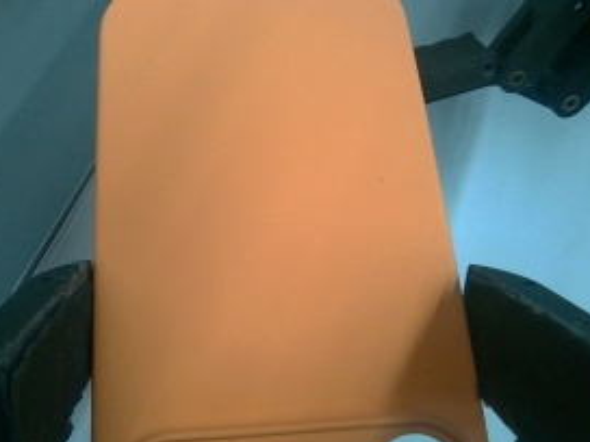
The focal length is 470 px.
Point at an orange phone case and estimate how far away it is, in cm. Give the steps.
Location: (283, 354)
Endpoints: (96, 260), (452, 260)
Size in the image = 452 − 96 = 356 px
Real size ≈ 6.6 cm
Depth = focal length × real size / size in the image = 470 × 6.6 / 356 = 8.7 cm
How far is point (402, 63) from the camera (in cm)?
9.8
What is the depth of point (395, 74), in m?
0.097
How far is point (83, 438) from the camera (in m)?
0.158
